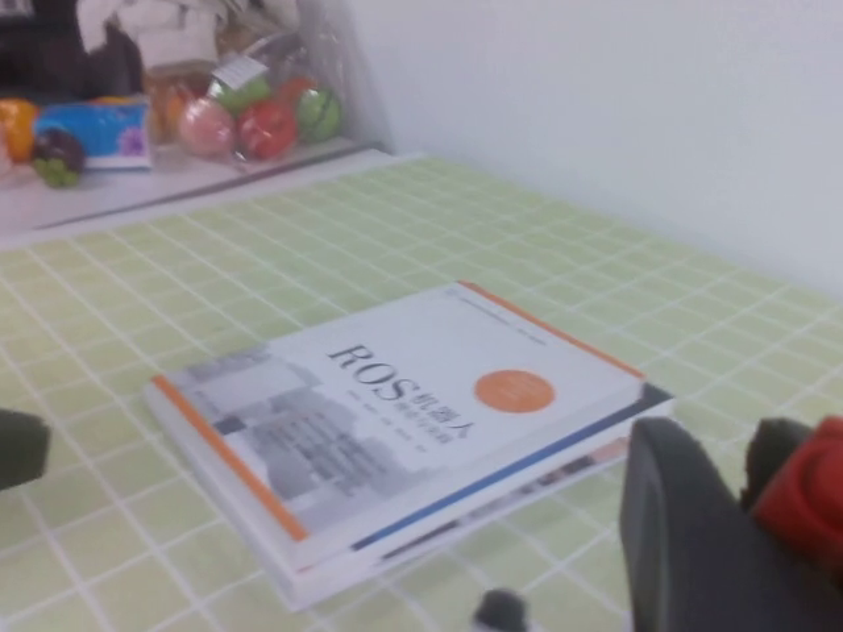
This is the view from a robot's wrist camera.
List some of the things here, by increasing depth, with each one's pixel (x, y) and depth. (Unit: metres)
1. white book: [348, 439]; 0.459 m
2. purple eggplant: [58, 157]; 0.982 m
3. pink fruit: [206, 127]; 1.085 m
4. green fruit: [235, 102]; 1.105 m
5. clear plastic bag: [269, 99]; 1.129 m
6. green fruit: [319, 112]; 1.177 m

